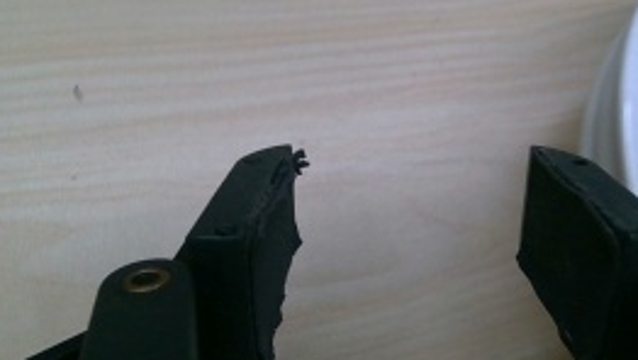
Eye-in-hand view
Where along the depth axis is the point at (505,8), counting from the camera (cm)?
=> 19.5 cm.
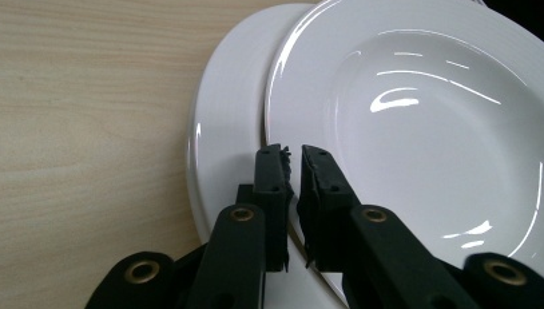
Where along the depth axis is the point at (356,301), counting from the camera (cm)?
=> 6.9 cm.
